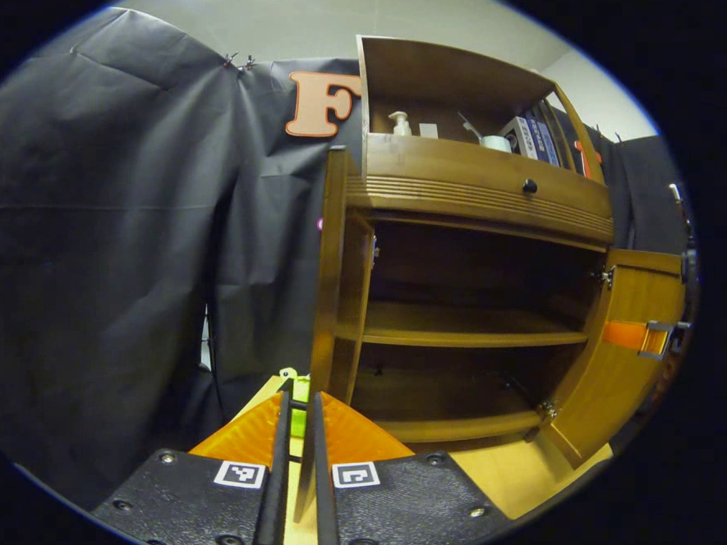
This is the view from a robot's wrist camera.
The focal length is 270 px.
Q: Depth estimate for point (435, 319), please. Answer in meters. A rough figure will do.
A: 0.55 m or so.
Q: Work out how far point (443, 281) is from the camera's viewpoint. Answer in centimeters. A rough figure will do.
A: It's about 74 cm away.
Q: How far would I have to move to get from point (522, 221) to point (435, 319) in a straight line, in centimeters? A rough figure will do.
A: approx 29 cm
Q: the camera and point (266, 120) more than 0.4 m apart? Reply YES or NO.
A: YES
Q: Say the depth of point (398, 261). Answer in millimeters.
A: The depth is 728 mm.
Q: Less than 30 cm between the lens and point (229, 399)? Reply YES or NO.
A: NO
